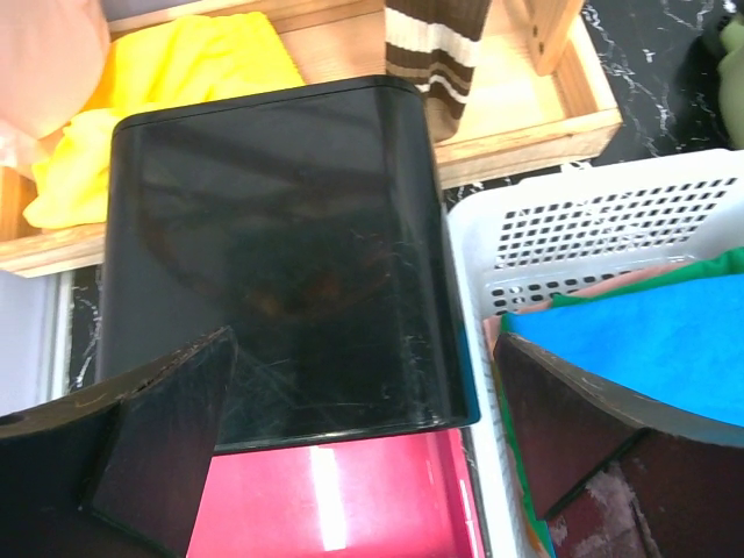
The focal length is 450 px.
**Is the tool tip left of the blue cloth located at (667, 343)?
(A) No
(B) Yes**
B

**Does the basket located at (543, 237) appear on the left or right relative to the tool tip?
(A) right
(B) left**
A

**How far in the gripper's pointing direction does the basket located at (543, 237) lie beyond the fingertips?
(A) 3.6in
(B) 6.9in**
B

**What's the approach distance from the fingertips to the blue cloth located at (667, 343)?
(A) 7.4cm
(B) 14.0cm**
A

